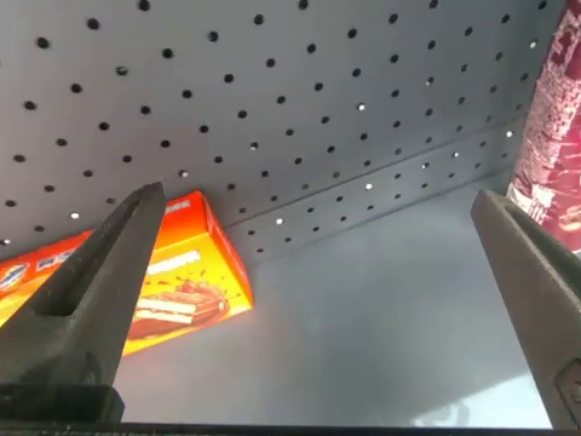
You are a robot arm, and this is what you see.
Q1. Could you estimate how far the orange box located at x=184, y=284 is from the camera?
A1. ~10.5 in

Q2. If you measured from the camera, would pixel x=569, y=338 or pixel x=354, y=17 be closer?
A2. pixel x=569, y=338

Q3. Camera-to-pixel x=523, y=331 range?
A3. ~4.0 in

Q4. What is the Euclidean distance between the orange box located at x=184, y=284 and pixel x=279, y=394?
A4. ~3.9 in

